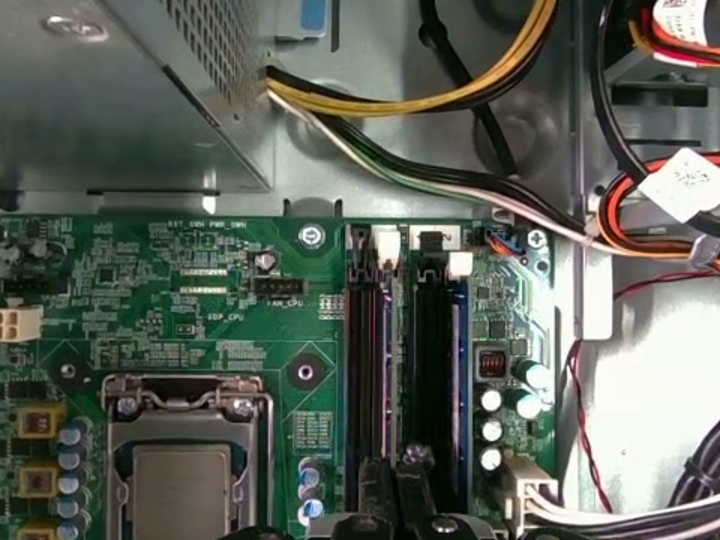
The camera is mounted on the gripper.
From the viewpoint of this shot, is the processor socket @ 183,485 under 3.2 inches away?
No.
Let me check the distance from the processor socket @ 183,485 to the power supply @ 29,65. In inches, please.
~5.7 inches.
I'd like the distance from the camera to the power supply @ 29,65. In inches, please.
~2.9 inches.
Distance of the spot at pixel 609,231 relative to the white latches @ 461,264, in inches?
~1.8 inches.
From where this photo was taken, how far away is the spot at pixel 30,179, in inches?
~6.8 inches.
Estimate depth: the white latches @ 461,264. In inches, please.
~6.8 inches.
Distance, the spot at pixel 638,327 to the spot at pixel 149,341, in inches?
~6.6 inches.
